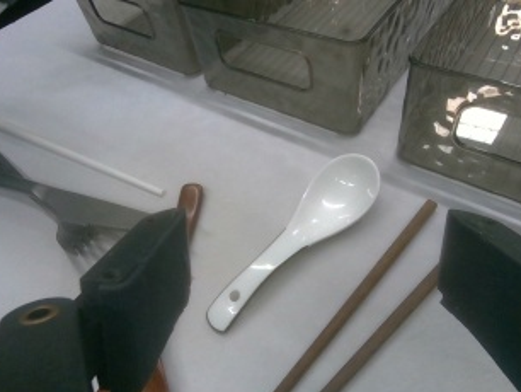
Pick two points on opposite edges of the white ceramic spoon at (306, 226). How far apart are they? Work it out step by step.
Real size ≈ 14.1 cm
Edge pixels: (210, 324), (372, 161)
Size in the image = √((372 - 210)² + (324 - 161)²) = 230 px
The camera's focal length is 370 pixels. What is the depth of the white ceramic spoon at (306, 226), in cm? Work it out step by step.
Depth = focal length · real size / size in the image = 370 · 14.1 / 230 = 22.7 cm
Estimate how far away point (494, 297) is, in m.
0.08
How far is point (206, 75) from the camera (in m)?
0.32
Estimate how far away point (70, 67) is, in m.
0.38
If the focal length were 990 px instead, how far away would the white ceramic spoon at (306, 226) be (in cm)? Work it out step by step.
Depth = focal length · real size / size in the image = 990 · 14.1 / 230 = 60.7 cm
